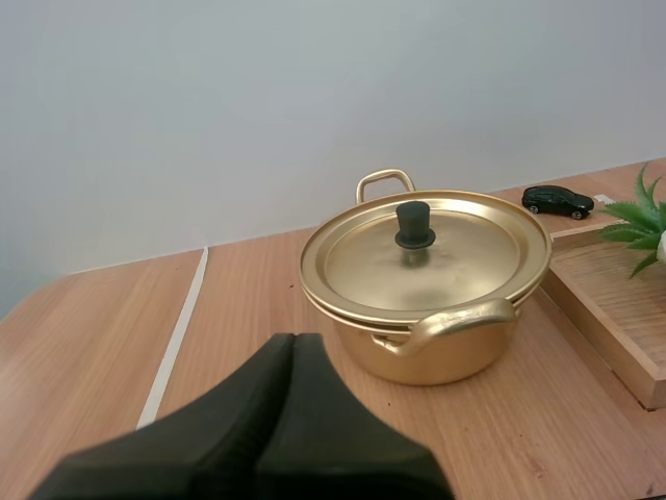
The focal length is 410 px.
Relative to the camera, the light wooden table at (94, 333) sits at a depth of 15.4 in.
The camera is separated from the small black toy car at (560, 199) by 16.3 in.
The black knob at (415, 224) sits 10.7 in from the camera.
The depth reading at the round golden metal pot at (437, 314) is 7.7 in.
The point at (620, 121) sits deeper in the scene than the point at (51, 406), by 5.9 in.
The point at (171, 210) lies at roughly 18.8 in from the camera.
